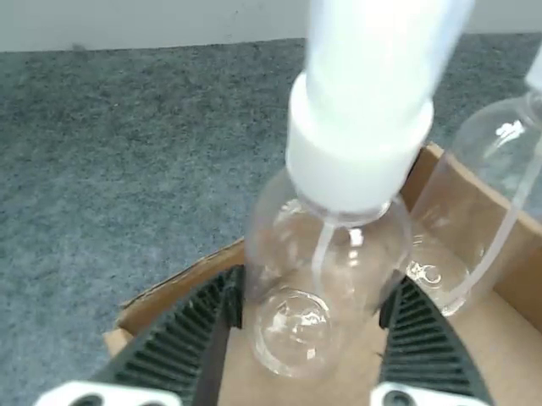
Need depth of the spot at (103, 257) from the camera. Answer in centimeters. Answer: Roughly 17.8cm
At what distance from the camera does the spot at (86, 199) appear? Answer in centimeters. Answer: Roughly 19.6cm
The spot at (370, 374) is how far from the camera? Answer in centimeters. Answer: Roughly 15.2cm
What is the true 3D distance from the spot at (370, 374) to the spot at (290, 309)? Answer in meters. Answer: Roughly 0.072m
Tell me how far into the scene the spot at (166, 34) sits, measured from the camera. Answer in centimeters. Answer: Roughly 27.2cm
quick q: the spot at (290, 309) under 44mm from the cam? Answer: No
